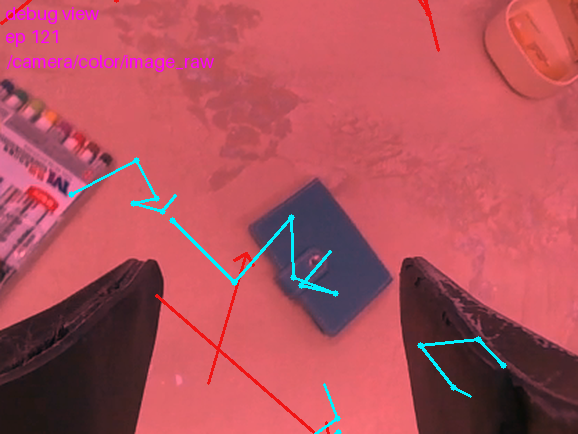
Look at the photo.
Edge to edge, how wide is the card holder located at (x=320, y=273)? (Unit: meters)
0.102 m
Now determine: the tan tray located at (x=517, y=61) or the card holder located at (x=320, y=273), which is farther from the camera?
the tan tray
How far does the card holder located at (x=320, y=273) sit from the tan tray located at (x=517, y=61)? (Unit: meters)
0.313 m
